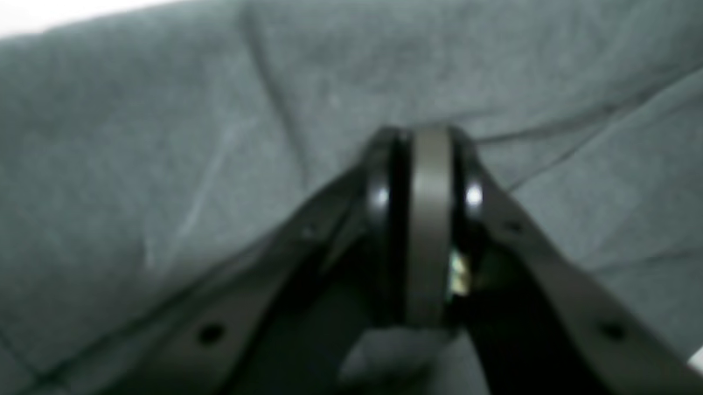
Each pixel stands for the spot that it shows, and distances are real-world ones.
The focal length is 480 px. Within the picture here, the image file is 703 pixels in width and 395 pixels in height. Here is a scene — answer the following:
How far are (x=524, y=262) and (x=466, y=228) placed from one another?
0.024 metres

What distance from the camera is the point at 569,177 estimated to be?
0.156 m

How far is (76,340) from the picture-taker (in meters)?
0.103

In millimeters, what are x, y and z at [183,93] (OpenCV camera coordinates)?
(-34, -21, 102)

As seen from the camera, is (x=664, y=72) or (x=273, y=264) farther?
(x=664, y=72)

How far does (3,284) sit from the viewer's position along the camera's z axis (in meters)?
0.094

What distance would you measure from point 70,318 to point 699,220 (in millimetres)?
230

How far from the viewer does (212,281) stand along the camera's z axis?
0.111 m

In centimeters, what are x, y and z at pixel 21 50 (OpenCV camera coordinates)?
(-5.6, -2.5, 8.8)

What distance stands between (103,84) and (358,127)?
57 millimetres

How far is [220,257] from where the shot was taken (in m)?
0.112

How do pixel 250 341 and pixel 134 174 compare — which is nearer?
pixel 250 341

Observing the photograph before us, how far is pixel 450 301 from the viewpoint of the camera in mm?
106

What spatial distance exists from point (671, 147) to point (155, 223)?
0.181 metres

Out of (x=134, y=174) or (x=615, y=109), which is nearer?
(x=134, y=174)

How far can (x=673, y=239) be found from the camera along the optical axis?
0.627 feet

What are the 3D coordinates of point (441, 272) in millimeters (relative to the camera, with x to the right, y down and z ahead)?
(20, 16, 102)

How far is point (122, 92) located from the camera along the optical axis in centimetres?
9.6

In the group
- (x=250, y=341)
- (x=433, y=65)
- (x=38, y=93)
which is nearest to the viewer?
(x=250, y=341)

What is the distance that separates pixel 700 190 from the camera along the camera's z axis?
188 millimetres

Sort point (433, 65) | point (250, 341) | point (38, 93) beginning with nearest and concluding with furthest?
point (250, 341) < point (38, 93) < point (433, 65)

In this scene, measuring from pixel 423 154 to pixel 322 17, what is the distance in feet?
0.129

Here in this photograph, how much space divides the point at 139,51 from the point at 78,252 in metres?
0.040
